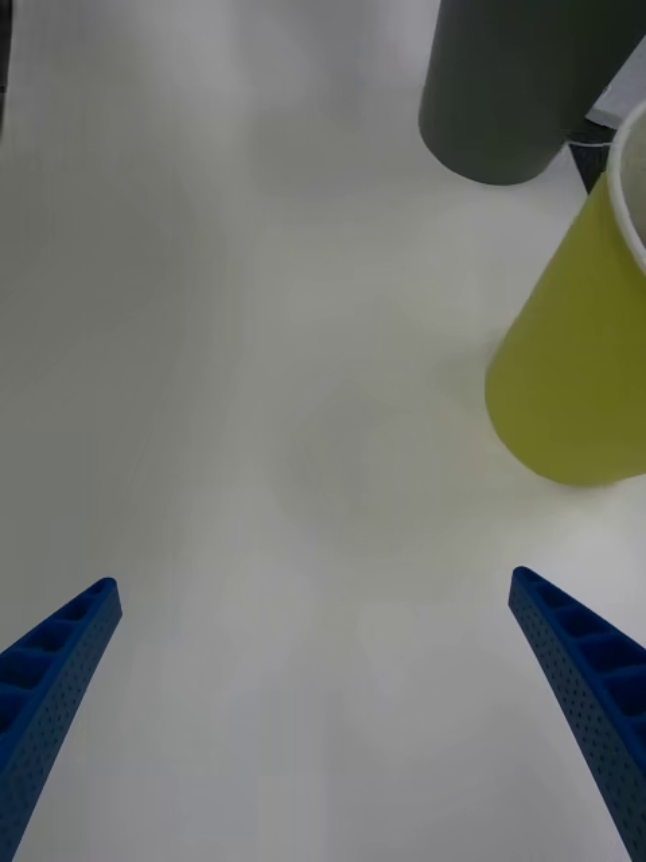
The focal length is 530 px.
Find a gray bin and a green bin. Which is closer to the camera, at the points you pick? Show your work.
Gray bin: pixel (518, 89), depth ≈ 45.7 cm
Green bin: pixel (573, 365), depth ≈ 33.1 cm
Depths: 33.1 < 45.7
Answer: green bin
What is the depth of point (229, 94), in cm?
57.1
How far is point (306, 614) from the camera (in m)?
0.384
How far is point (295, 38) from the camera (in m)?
0.619
